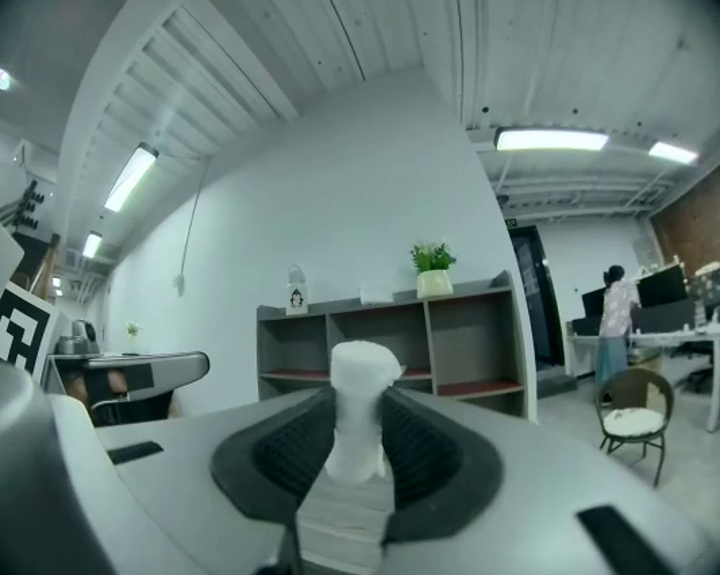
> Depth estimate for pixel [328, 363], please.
73 centimetres
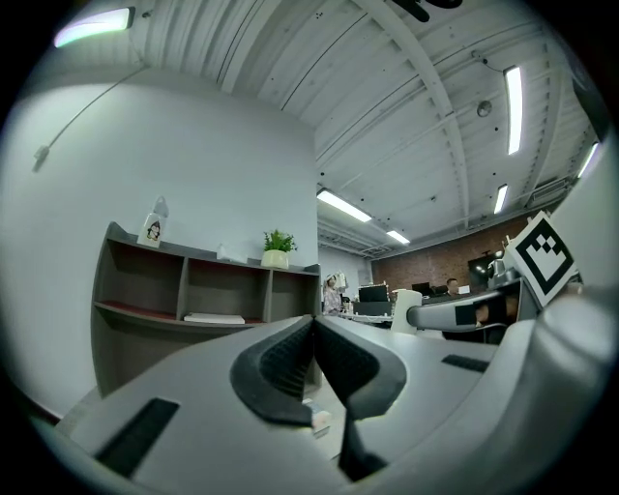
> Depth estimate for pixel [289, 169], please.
95 centimetres
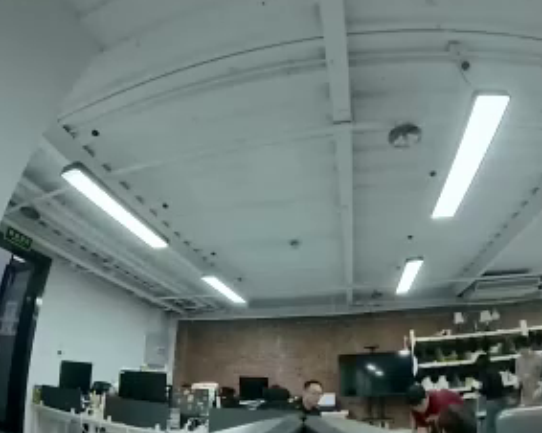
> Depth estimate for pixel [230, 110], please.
193 centimetres
